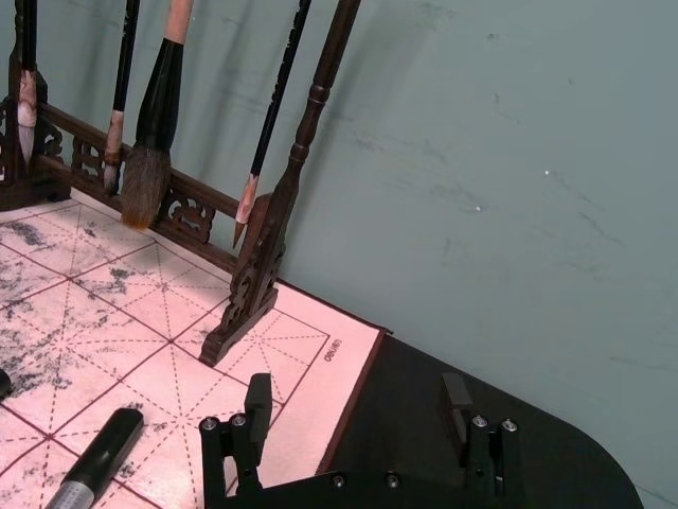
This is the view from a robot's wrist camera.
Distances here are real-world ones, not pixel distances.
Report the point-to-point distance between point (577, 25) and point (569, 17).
0.9 cm
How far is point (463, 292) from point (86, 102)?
43.8 cm
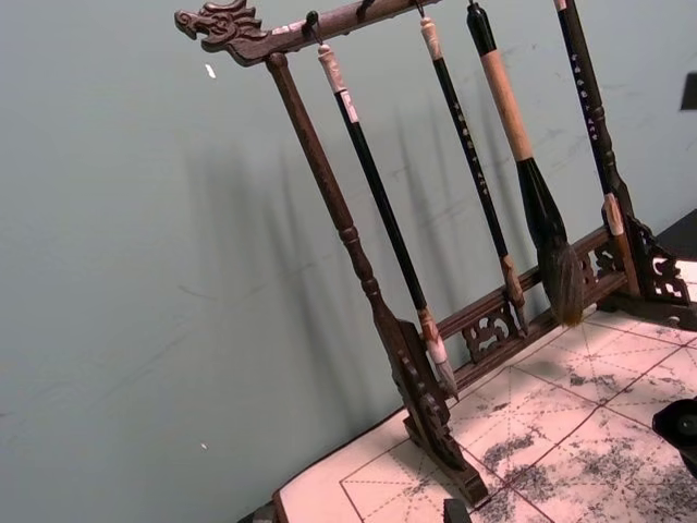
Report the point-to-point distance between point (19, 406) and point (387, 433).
28.0 cm
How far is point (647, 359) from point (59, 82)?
45.8 cm
